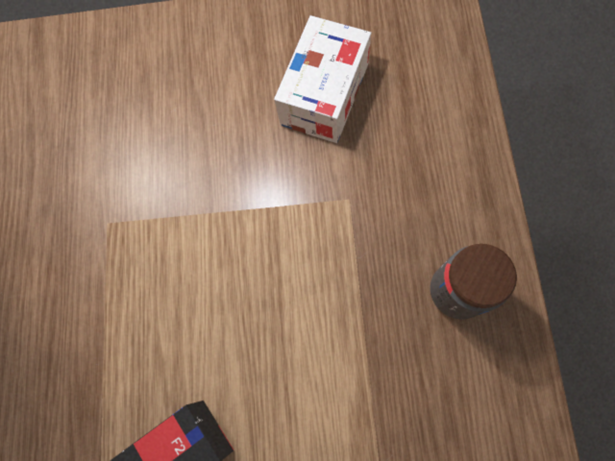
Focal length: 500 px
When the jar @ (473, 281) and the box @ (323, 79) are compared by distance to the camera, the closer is the jar.
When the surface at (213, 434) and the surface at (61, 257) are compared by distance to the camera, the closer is the surface at (213, 434).
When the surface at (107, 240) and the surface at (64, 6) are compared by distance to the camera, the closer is the surface at (107, 240).
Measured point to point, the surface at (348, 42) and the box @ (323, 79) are 5.8 centimetres apart.
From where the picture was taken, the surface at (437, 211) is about 62.0 centimetres away.
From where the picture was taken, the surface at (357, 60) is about 60.4 centimetres away.
